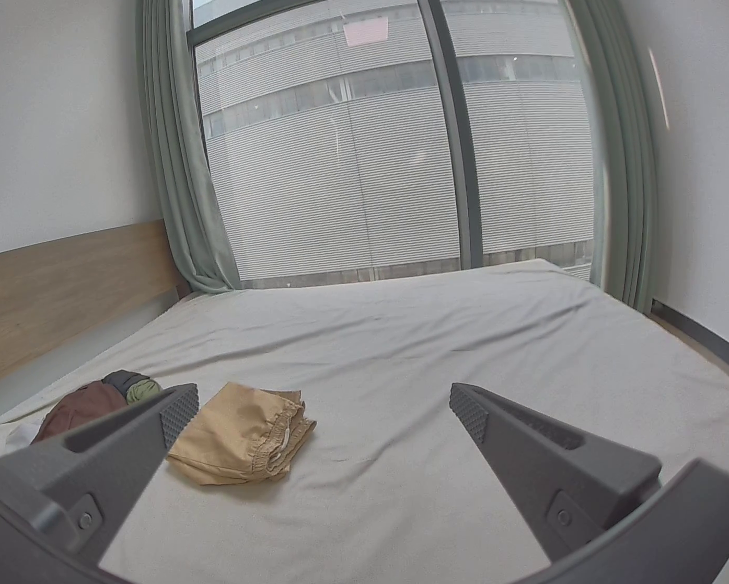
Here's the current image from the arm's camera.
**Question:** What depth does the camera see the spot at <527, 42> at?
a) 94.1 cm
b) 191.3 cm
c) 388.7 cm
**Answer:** a)

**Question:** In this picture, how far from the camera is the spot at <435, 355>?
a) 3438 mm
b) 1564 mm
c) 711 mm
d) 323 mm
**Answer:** c)

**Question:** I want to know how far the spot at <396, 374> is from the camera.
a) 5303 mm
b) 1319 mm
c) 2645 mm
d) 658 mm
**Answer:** d)

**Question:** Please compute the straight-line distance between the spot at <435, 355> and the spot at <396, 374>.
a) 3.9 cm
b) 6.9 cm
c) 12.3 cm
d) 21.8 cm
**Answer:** c)

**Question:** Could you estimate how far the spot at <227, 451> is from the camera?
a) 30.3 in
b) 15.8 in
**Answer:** b)

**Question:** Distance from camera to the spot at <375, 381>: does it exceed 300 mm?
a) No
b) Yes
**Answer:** b)

